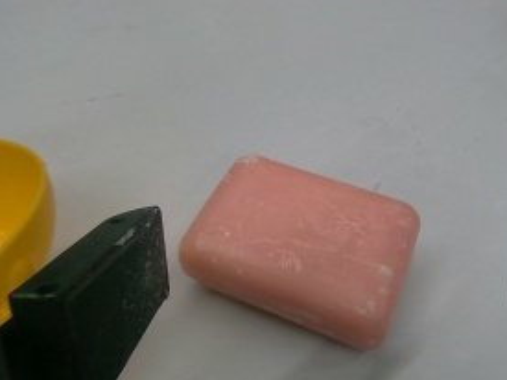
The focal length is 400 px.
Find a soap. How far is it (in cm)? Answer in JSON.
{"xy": [299, 240], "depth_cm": 13.5}
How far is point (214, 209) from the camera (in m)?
0.143
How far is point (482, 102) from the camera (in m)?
0.218
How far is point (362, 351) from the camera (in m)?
0.140
